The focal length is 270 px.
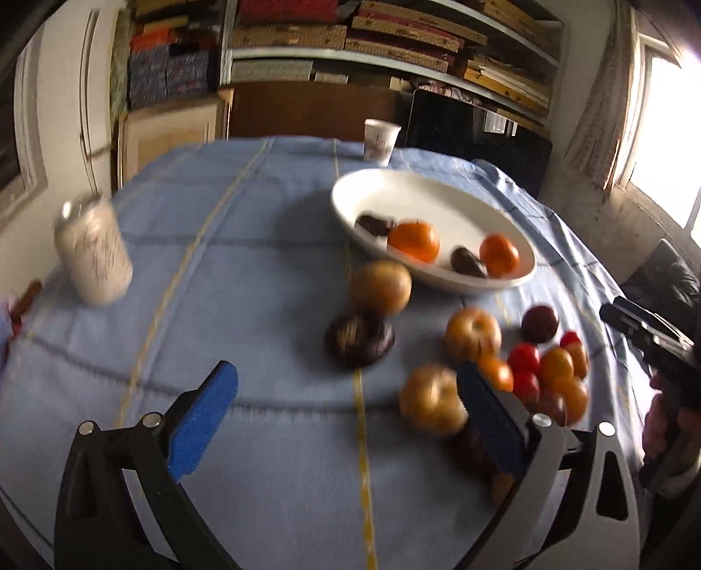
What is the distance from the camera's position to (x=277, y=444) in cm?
13.2

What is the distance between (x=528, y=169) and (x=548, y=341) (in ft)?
5.174

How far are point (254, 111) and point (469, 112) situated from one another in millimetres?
1046

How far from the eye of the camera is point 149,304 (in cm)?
18.5

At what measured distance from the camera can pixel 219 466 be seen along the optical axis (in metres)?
0.114

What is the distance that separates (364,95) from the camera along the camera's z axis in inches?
41.21

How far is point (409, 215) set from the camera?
0.344m

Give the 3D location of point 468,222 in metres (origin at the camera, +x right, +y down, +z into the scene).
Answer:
(0.177, -0.097, 0.357)

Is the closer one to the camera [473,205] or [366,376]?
[366,376]

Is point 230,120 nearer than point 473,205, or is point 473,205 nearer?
point 473,205

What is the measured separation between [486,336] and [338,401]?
112 mm

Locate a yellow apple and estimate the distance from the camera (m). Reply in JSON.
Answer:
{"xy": [431, 405], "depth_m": 0.136}

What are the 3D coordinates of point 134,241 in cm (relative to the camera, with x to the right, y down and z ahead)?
(-24.3, -5.5, 23.6)

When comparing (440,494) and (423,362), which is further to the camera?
(423,362)

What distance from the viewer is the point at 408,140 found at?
3.739 feet

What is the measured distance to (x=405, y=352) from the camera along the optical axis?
192 millimetres

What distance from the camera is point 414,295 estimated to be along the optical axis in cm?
23.7

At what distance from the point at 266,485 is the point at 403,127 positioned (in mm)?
1418
